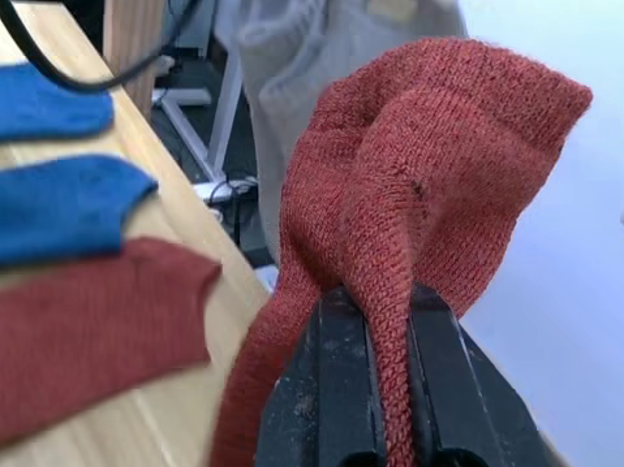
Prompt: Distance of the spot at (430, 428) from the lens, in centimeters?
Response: About 6.1 centimeters.

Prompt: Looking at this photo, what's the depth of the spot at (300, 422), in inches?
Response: 2.5 inches, roughly.

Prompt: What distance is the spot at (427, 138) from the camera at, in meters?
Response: I'd estimate 0.095 meters.

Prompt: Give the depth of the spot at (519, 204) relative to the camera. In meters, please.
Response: Its depth is about 0.109 meters.

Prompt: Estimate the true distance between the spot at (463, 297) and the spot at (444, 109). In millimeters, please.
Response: About 40 millimeters.

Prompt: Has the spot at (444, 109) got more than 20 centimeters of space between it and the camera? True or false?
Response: False.

